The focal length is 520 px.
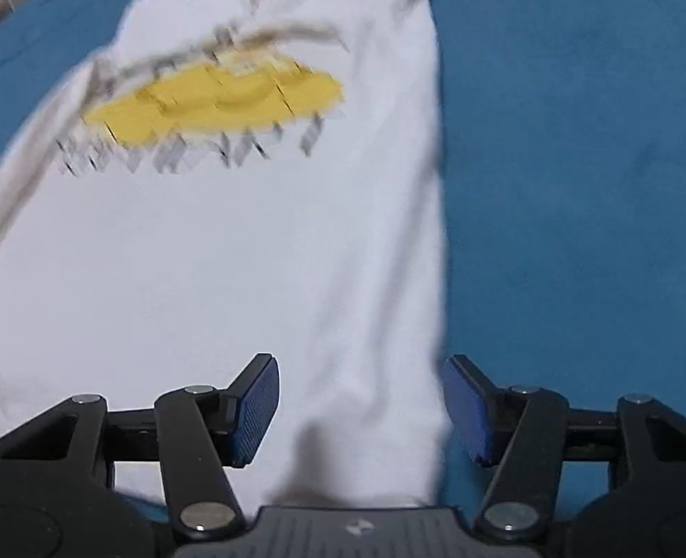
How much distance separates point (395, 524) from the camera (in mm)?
57

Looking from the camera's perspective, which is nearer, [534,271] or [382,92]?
[534,271]

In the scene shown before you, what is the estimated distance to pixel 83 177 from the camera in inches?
13.58

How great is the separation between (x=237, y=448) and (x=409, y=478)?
3.89 inches

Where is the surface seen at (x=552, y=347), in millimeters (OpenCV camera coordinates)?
(88, 29, 201)

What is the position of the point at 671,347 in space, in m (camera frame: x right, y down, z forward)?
(0.141, 0.031, 0.188)

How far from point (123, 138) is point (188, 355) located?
22.9 centimetres

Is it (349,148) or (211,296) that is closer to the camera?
(211,296)

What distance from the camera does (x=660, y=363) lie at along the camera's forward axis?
185mm

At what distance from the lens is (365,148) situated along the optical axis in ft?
0.987

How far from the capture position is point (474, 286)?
0.228 meters

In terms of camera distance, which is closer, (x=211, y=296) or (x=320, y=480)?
(x=320, y=480)

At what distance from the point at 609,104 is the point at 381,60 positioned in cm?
17.2

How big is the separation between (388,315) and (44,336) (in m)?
0.188

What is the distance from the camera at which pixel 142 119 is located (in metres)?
0.385

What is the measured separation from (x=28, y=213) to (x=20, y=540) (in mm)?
351

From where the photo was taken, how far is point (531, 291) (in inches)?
8.70

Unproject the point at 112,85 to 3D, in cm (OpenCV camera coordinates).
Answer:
(-23.1, -19.0, 45.0)

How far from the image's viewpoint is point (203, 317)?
9.45 inches

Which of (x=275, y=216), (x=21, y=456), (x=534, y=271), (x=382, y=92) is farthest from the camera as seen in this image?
(x=382, y=92)

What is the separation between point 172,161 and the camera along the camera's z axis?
0.333 metres

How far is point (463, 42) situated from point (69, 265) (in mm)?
339

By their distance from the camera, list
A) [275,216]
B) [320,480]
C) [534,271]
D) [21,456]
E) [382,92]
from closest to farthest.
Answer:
[21,456]
[320,480]
[534,271]
[275,216]
[382,92]
